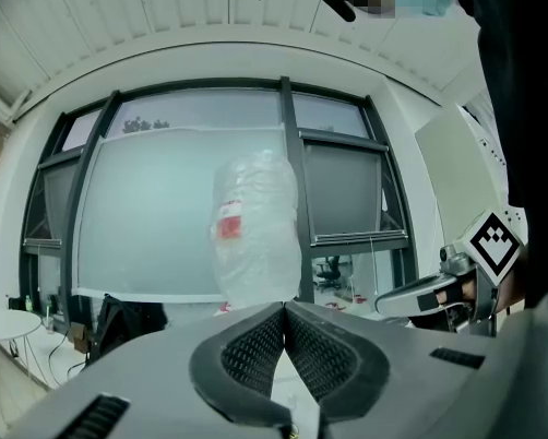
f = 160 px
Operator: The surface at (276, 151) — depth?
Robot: ~1.30 meters.
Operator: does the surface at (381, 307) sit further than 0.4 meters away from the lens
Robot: No.
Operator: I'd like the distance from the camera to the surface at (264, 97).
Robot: ~1.45 meters.
